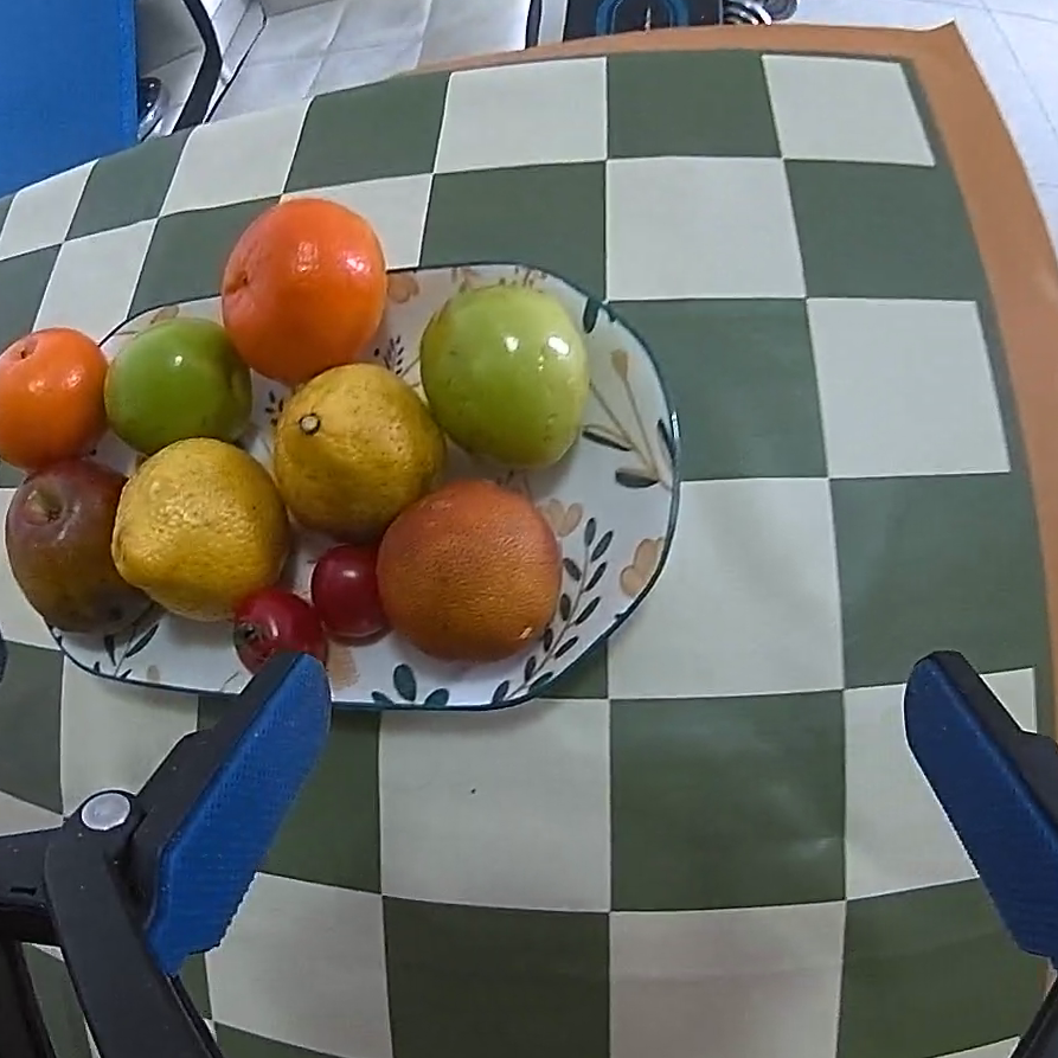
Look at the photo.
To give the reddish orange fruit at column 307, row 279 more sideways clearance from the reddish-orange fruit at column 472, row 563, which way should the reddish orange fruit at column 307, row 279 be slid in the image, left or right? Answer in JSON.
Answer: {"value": "left"}
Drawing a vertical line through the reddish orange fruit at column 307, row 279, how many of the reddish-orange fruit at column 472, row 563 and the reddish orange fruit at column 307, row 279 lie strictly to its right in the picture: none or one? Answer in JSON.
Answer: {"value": "one"}
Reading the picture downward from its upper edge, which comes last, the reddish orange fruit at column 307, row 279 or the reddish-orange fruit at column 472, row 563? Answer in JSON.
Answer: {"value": "the reddish-orange fruit"}
